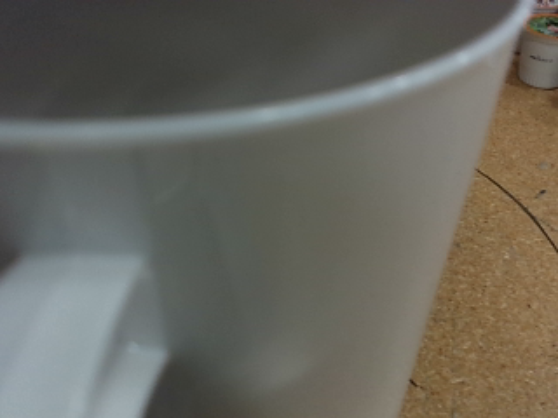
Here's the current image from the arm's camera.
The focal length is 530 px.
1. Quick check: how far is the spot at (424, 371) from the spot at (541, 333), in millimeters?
61mm
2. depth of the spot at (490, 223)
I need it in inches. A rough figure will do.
12in
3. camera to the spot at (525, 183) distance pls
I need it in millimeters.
328mm
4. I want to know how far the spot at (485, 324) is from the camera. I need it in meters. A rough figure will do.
0.25m
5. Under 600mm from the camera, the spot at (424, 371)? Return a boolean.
True
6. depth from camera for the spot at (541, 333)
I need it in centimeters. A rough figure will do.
24cm
